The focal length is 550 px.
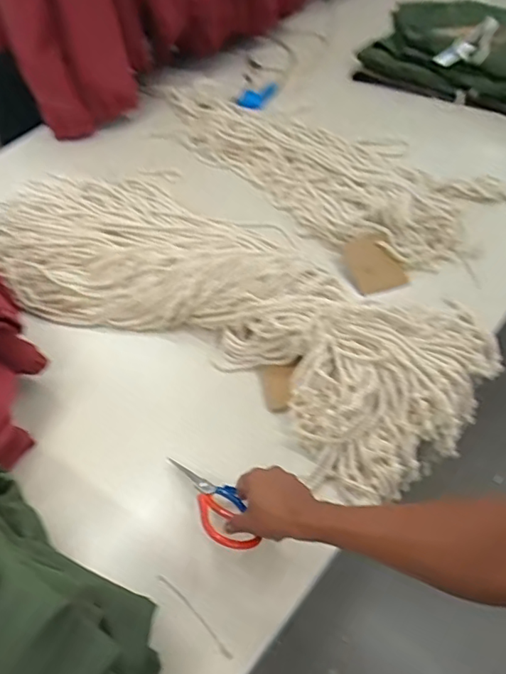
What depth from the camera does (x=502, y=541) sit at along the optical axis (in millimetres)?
418

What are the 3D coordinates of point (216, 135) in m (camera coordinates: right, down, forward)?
(-0.088, -0.444, 1.344)

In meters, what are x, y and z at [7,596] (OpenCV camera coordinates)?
(-0.216, 0.229, 0.440)

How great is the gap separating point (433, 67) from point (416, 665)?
1437mm

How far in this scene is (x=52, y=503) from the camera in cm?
71.7

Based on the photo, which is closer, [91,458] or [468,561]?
[468,561]

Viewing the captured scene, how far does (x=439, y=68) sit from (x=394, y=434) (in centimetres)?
106.5

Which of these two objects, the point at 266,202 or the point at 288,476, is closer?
the point at 288,476

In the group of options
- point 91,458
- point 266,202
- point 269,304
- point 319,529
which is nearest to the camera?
point 319,529

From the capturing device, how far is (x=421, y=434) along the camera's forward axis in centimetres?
77.7

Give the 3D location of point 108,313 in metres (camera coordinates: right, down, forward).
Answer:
(-0.252, -0.035, 0.958)

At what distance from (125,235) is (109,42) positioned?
513 millimetres

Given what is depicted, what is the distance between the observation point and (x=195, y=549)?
2.170 feet

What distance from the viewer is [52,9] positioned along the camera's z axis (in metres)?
1.249

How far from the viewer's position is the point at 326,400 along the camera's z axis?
780 millimetres

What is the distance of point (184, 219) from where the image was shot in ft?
3.635

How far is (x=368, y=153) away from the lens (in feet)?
4.179

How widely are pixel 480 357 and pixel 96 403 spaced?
594 mm

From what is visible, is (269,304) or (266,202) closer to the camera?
(269,304)

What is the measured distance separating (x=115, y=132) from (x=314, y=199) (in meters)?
0.564

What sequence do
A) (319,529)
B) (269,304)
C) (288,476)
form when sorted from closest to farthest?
(319,529), (288,476), (269,304)

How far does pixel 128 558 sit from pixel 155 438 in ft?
0.620

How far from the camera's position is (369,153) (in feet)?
4.177
